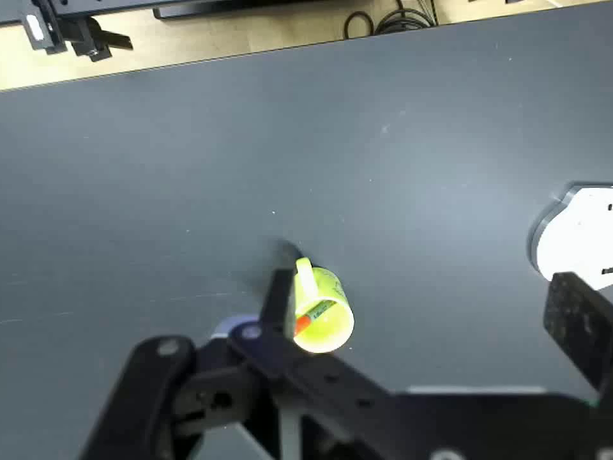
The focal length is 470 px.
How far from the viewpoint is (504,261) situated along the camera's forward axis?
73.1 cm

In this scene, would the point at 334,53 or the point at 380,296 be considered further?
the point at 380,296

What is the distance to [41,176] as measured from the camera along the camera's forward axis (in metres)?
0.615

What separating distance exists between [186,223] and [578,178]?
58.4cm

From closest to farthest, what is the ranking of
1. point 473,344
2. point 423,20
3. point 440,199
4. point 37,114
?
point 37,114
point 440,199
point 473,344
point 423,20

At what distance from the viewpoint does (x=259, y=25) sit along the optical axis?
145.2cm

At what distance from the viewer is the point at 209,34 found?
1446 millimetres

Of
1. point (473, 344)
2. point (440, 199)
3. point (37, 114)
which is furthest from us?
point (473, 344)

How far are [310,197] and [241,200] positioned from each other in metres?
0.096

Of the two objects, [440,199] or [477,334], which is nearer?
[440,199]

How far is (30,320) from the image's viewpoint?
0.684m

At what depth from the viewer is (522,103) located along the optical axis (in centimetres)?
64.3

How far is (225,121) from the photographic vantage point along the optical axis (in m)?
0.614

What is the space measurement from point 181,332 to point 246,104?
0.351m

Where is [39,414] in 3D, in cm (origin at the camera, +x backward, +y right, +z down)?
(-74.0, -40.4, 28.1)

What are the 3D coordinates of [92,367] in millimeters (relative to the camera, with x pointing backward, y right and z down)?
(-722, -318, 206)

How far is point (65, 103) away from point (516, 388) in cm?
84.1

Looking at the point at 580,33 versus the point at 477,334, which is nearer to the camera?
the point at 580,33

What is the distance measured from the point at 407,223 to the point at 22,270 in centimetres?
53.7

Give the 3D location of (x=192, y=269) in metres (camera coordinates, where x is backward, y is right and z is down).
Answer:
(-0.683, -0.162, 0.057)

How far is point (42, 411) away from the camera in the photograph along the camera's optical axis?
73.9 centimetres

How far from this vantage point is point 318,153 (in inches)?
25.19

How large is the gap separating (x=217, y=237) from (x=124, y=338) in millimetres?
211
